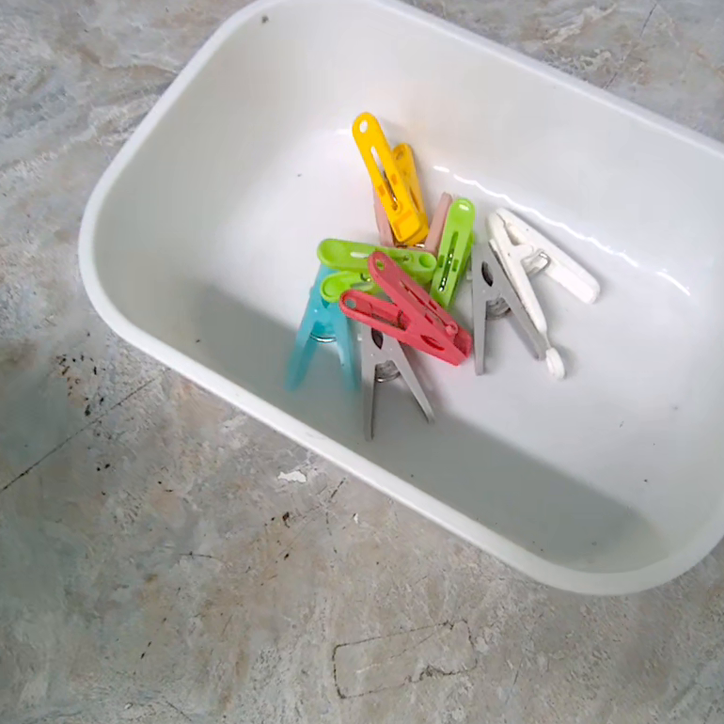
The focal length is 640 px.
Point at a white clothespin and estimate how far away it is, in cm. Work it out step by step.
Position in the image: (543, 255)
Opposite edges: (504, 231), (594, 300)
Apparent size = sqrt((594 - 504)**2 + (300 - 231)**2) = 113 px
Real size ~ 5.1 cm
Depth = focal length * real size / apparent size = 640 * 5.1 / 113 = 28.9 cm
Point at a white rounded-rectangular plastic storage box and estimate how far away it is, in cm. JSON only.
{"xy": [593, 474], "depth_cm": 26.5}
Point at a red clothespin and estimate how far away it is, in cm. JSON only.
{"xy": [405, 318], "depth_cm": 26.9}
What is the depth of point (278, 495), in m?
0.264
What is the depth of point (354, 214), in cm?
30.0
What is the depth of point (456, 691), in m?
0.243
